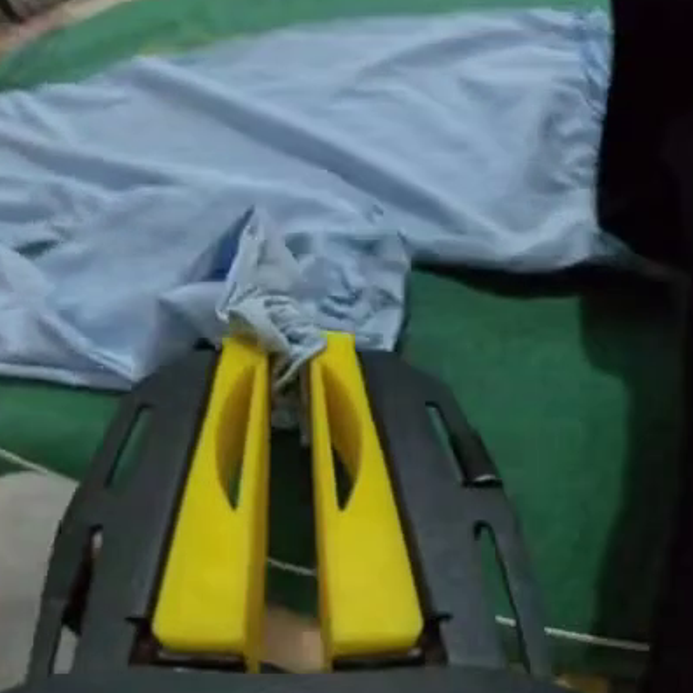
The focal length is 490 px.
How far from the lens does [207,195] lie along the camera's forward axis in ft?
1.29

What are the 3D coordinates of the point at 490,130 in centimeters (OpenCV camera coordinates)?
(11.9, -17.4, 37.2)

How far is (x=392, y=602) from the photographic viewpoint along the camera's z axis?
6.5cm

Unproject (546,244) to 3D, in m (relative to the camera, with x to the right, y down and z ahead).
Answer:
(0.129, -0.065, 0.300)

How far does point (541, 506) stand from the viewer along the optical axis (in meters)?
0.25

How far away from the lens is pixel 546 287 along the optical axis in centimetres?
30.5

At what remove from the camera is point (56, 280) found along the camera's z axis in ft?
1.40

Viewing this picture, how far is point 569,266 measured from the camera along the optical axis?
302 millimetres

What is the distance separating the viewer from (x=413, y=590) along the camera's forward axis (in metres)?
0.07

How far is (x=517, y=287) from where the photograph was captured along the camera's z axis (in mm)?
308

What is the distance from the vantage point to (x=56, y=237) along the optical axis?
469 mm

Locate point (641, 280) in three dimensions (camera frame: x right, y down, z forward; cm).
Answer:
(19.3, -4.3, 29.0)
